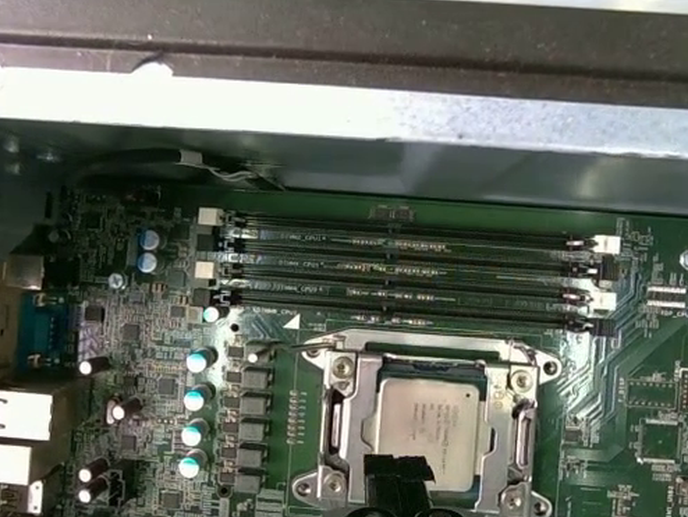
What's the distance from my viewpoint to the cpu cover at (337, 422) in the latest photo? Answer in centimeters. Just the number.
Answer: 21.6
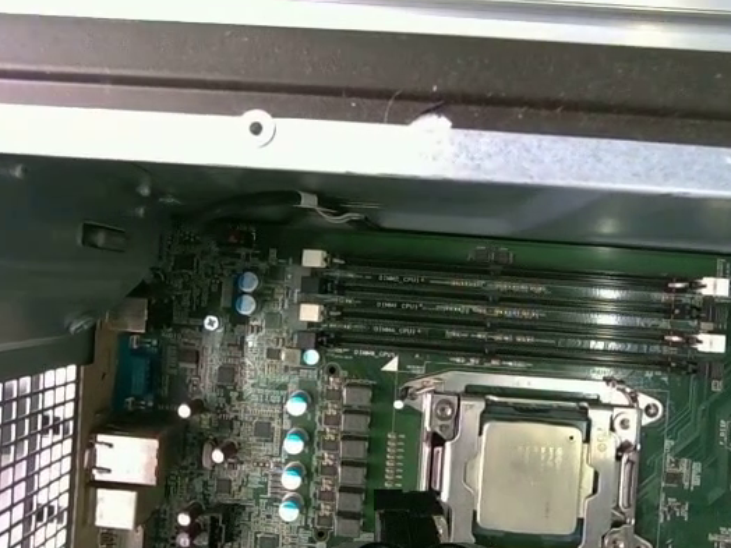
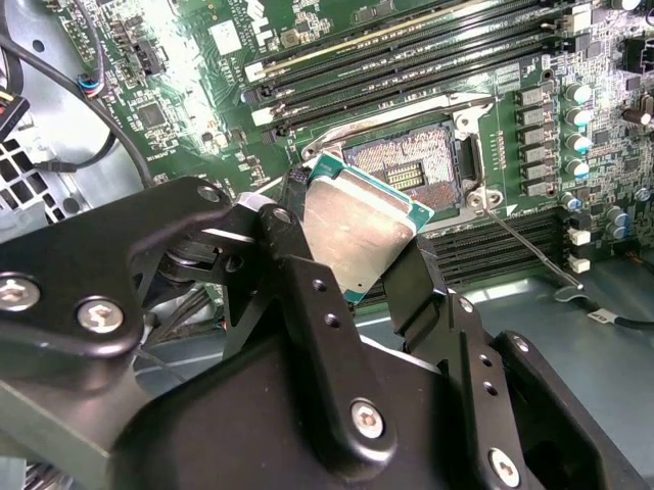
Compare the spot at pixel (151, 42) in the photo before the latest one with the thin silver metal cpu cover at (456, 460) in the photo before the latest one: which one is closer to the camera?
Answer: spot at pixel (151, 42) in the photo before the latest one
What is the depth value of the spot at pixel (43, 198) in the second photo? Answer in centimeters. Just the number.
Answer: 11.7
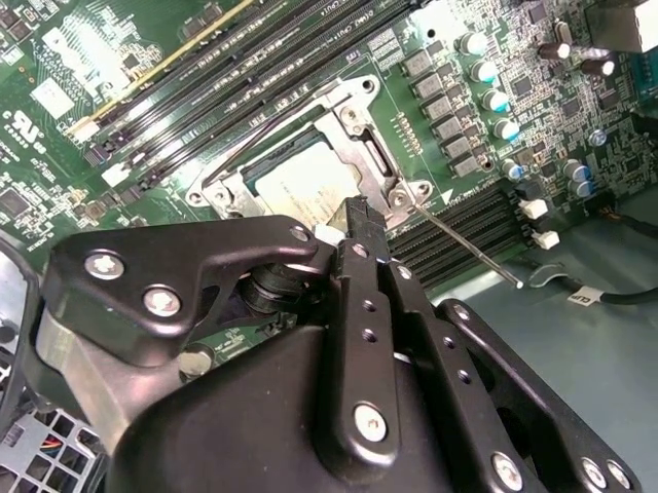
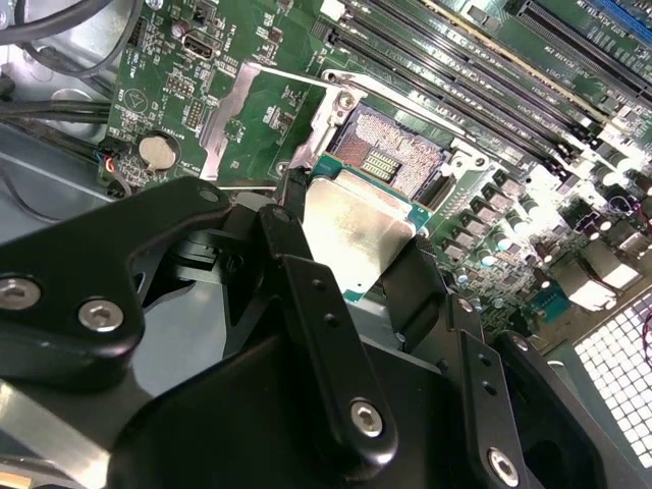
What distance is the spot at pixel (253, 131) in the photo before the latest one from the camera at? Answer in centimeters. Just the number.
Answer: 17.9
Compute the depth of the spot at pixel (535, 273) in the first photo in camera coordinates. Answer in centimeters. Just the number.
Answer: 21.5
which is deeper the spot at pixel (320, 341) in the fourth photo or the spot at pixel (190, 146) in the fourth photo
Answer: spot at pixel (190, 146) in the fourth photo
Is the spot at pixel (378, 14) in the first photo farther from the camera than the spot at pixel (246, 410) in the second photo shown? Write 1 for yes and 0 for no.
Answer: 0
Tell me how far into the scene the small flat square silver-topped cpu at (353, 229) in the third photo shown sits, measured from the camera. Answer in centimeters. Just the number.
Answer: 14.7
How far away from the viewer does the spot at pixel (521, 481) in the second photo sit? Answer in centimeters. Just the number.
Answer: 20.9
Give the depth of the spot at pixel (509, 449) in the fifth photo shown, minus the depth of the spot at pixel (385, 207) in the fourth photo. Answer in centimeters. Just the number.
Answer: -12.0
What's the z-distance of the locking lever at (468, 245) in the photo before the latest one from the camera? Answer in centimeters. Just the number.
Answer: 15.9
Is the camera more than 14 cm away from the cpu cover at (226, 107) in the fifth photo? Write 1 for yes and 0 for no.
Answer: 1
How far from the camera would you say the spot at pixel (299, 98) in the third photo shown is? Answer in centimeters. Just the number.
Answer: 20.5
